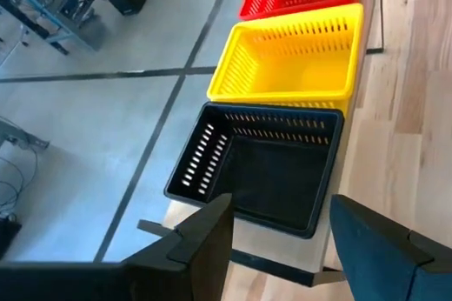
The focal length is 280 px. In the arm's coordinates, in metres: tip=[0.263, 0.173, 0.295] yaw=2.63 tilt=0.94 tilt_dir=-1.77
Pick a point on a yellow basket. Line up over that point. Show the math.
Yellow basket: at (289, 59)
Going straight down, the gripper lands at: (368, 286)
Error right in the image ≈ -0.032 m
Error up in the image ≈ 0.251 m
Image right, in the arm's axes = (cos(yaw), sin(yaw)) = (cos(2.63), sin(2.63)) = (-0.872, 0.490)
Image up, in the arm's axes = (-sin(yaw), cos(yaw)) = (-0.490, -0.872)
Move = error right × image right + error up × image up = -0.032 × (-0.872, 0.490) + 0.251 × (-0.490, -0.872) = (-0.095, -0.235) m
Target = tip + move = (0.263, 0.173) + (-0.095, -0.235) = (0.168, -0.062) m
Distance to move = √((-0.095)² + (-0.235)²) = 0.253 m
Lined up already (within 0.02 m)? 0.253 ≥ 0.02, so no
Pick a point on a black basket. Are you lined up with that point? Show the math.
Black basket: at (258, 153)
Going straight down, the gripper lands at: (368, 286)
Error right in the image ≈ -0.078 m
Error up in the image ≈ 0.125 m
Image right, in the arm's axes = (cos(yaw), sin(yaw)) = (cos(2.63), sin(2.63)) = (-0.872, 0.490)
Image up, in the arm's axes = (-sin(yaw), cos(yaw)) = (-0.490, -0.872)
Move = error right × image right + error up × image up = -0.078 × (-0.872, 0.490) + 0.125 × (-0.490, -0.872) = (0.007, -0.147) m
Target = tip + move = (0.263, 0.173) + (0.007, -0.147) = (0.270, 0.026) m
Distance to move = √(0.007² + (-0.147)²) = 0.147 m
Lined up (within 0.02 m)? 0.147 ≥ 0.02, so no
